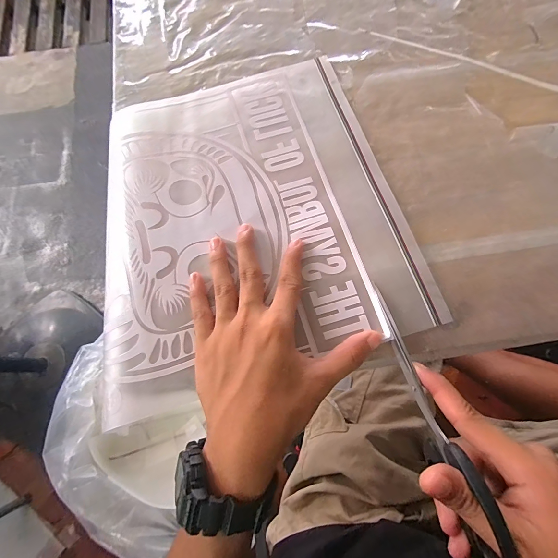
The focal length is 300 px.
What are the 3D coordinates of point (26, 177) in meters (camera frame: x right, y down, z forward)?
(-1.046, -0.421, 1.234)

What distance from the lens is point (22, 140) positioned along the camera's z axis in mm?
1282

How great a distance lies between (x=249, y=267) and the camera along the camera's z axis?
24.6 centimetres

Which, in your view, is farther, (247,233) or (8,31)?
(8,31)

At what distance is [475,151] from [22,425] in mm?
1282

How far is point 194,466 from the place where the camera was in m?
0.19

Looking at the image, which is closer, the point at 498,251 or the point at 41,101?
the point at 498,251

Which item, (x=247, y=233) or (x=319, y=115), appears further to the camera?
(x=319, y=115)

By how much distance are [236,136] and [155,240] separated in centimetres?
13.1

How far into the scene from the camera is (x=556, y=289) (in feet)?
0.81

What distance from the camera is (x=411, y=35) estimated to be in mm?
333

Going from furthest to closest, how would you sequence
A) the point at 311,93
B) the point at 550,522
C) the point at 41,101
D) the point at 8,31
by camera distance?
the point at 8,31
the point at 41,101
the point at 311,93
the point at 550,522

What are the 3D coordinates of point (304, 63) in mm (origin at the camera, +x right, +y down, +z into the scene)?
(27, -233, 321)

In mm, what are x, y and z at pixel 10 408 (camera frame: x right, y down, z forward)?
(-817, 393, 905)

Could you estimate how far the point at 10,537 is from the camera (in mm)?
836

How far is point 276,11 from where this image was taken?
0.35 meters

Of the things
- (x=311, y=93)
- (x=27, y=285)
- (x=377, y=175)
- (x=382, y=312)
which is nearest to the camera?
(x=382, y=312)

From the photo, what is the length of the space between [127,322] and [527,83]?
0.46m

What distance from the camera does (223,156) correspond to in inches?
11.52

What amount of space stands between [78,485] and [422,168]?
2.471 feet

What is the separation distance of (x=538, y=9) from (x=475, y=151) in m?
0.21

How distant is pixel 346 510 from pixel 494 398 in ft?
1.25

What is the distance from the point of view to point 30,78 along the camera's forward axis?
4.563ft
